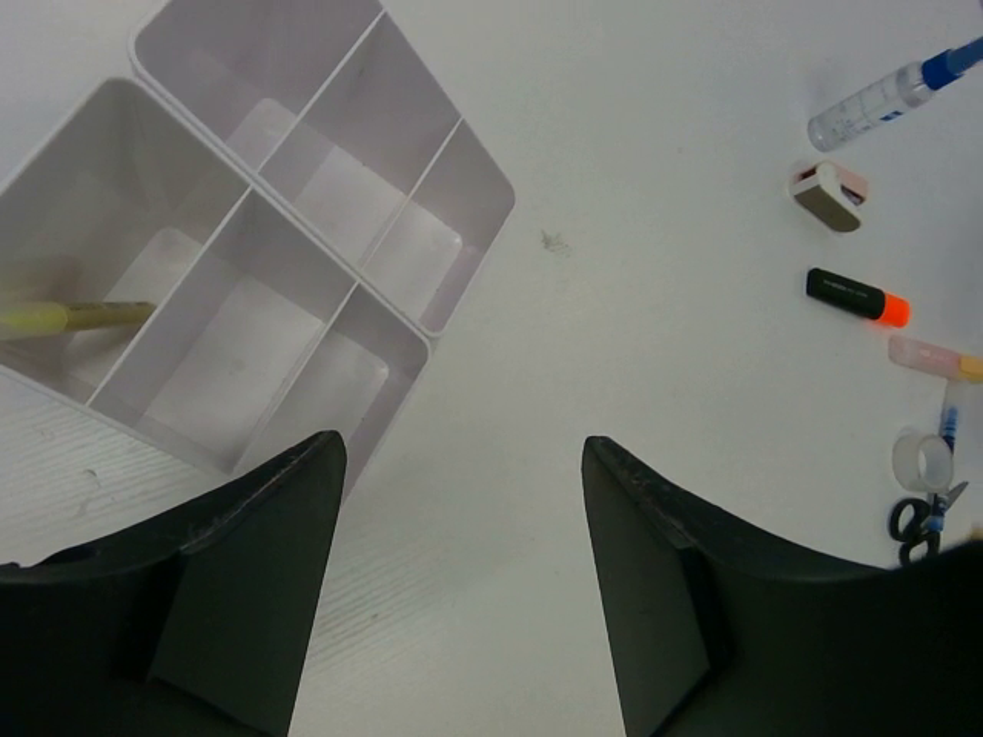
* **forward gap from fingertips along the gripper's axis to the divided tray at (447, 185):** 204 millimeters
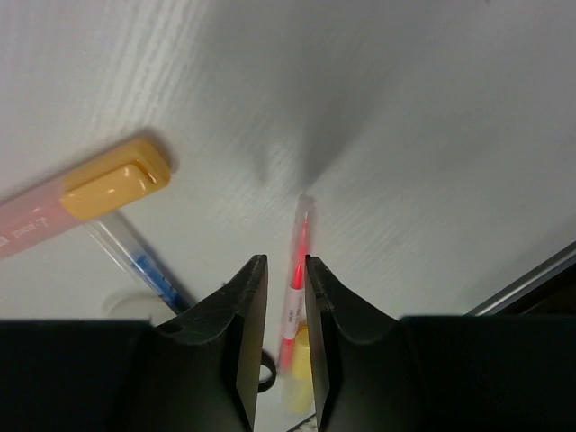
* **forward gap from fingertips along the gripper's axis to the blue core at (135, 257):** 24 millimeters
